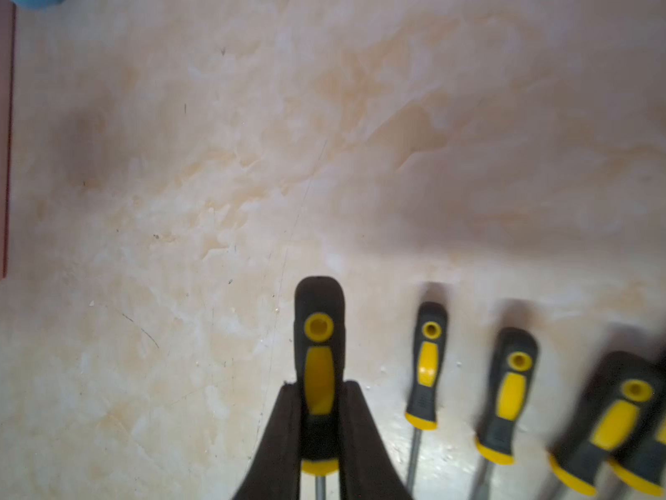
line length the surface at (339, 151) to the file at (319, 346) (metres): 0.128
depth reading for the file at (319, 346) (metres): 0.081
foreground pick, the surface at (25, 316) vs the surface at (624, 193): surface at (624, 193)
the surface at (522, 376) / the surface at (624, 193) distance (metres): 0.092
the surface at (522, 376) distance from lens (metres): 0.139
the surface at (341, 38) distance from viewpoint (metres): 0.177
